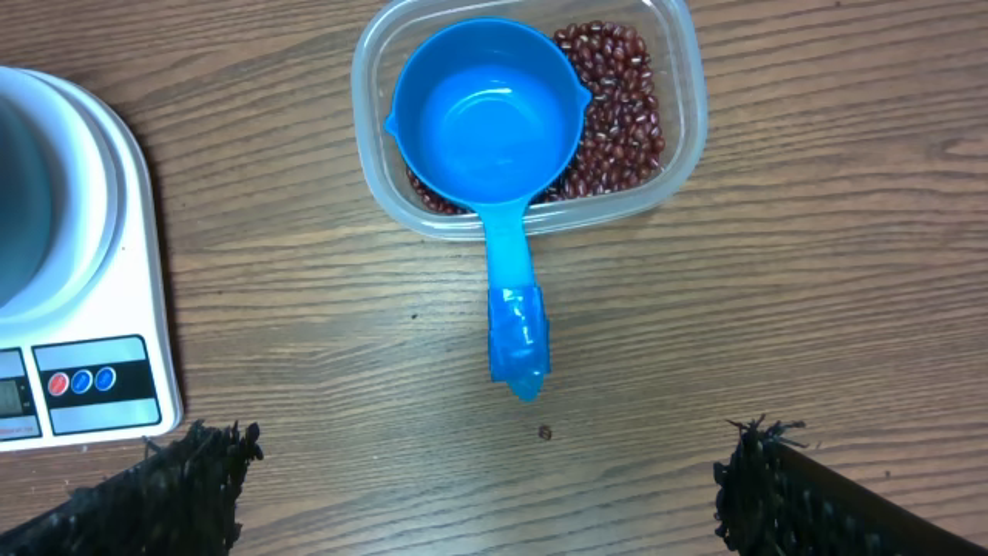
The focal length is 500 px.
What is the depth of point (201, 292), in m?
0.307
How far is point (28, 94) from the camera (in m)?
0.269
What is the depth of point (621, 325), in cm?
29.8
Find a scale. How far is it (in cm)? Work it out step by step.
Position in the image: (87, 371)
Edges: (91, 94), (91, 442)
Span in the image = 442 - 94 = 348 px
Physical span ≈ 20.4 cm
Depth = focal length * physical span / span in the image = 500 * 20.4 / 348 = 29.3 cm
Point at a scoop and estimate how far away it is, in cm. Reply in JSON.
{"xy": [491, 98], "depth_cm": 26.7}
